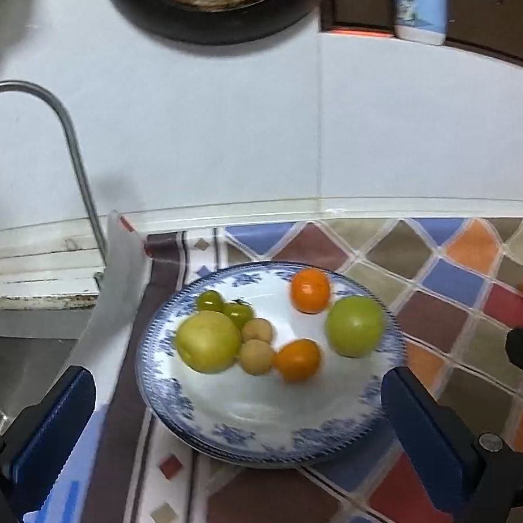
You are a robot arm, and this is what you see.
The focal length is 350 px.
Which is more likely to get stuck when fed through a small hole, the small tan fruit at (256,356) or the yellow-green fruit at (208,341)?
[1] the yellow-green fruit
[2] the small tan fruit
[1]
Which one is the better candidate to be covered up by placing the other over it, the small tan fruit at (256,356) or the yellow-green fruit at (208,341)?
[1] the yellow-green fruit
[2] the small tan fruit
[2]
